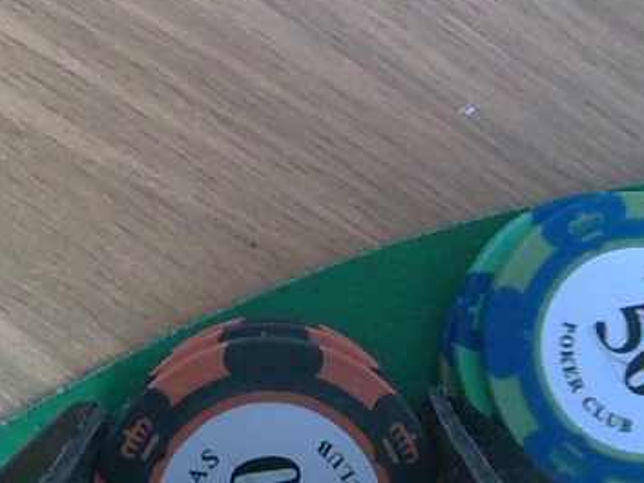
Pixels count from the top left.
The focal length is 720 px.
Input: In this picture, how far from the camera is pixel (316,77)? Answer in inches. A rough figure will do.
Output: 4 inches.
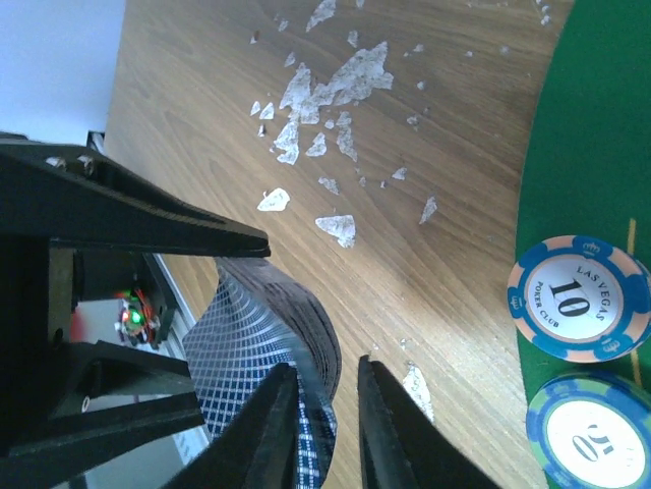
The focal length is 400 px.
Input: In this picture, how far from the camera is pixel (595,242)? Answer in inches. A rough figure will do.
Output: 5 inches.
